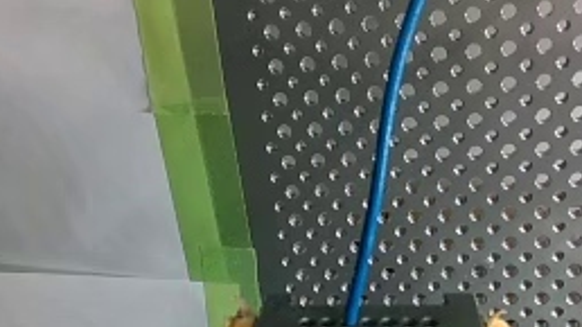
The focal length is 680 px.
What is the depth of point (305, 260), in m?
0.464
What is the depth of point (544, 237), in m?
0.437
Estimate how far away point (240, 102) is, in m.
0.430
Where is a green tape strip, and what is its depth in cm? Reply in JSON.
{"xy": [172, 57], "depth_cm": 42.5}
